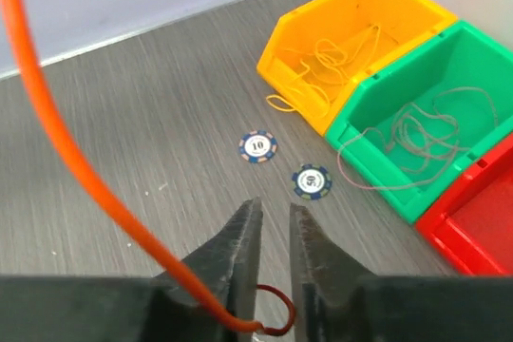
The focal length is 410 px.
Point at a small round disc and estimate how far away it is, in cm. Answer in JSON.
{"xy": [257, 142], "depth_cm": 44.6}
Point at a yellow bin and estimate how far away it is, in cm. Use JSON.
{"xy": [339, 38], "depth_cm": 49.4}
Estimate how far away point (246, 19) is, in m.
0.552
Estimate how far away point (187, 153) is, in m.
0.445
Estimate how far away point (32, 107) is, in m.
0.493
